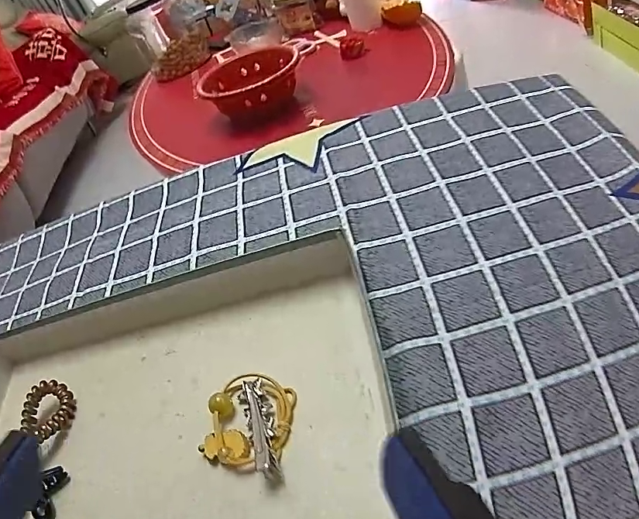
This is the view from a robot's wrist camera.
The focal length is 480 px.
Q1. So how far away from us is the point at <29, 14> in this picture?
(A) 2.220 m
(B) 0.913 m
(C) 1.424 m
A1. A

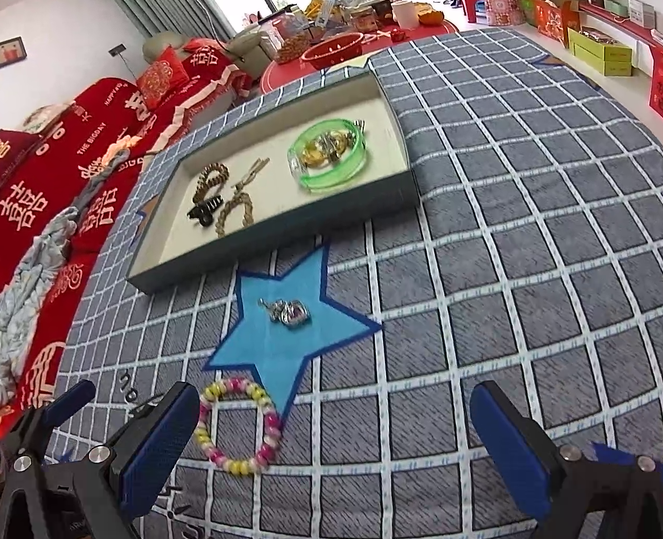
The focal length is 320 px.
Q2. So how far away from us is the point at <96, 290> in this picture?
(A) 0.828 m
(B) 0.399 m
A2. B

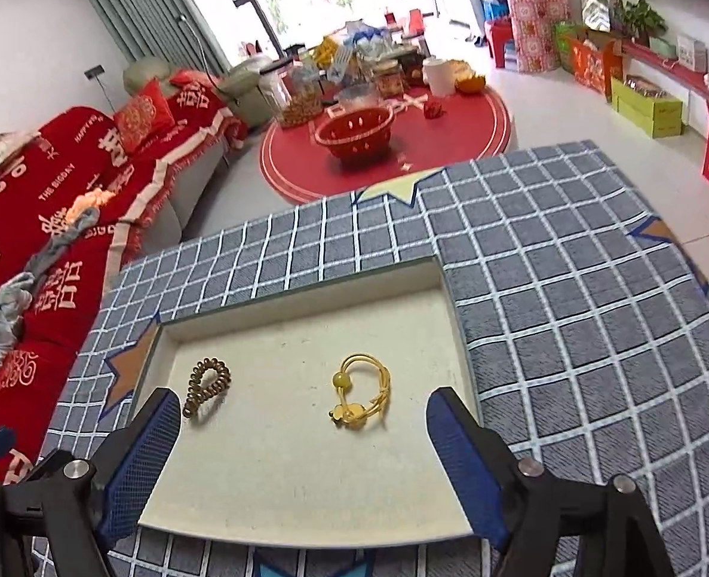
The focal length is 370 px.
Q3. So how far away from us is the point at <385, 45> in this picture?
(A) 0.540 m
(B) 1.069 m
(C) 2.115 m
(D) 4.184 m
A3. B

